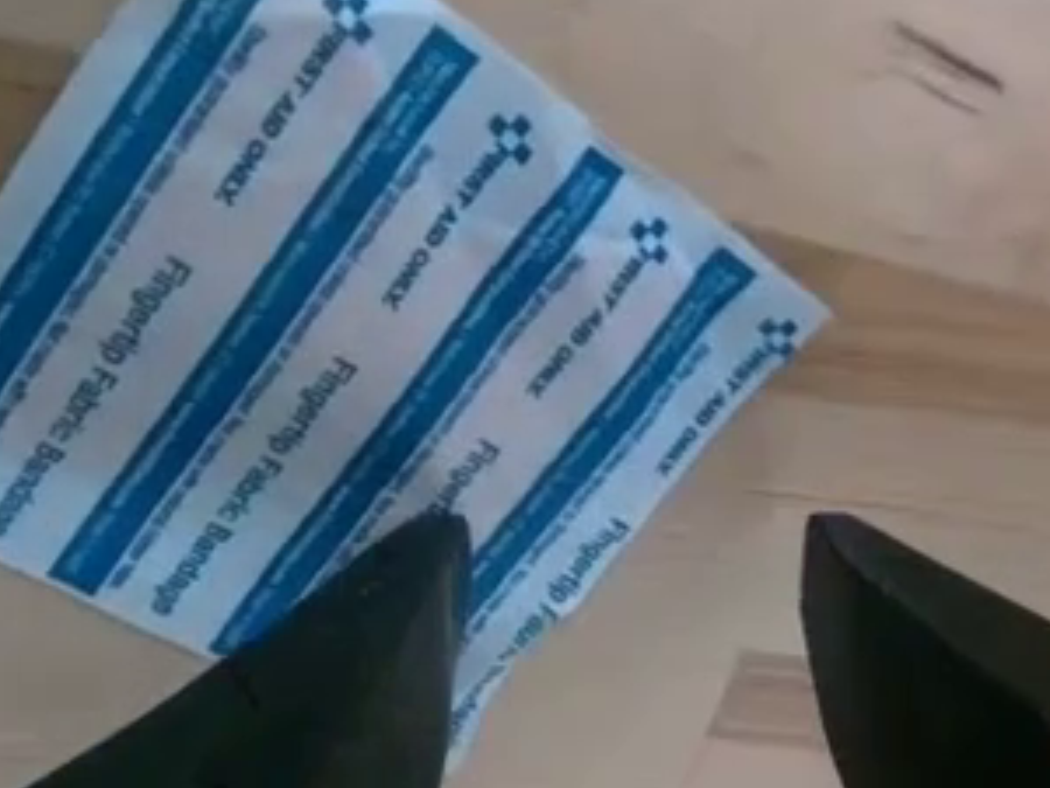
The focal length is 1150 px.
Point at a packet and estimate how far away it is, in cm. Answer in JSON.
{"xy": [309, 323], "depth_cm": 9.5}
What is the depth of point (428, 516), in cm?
10.4
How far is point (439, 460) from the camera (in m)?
0.10
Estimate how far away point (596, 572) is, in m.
0.11
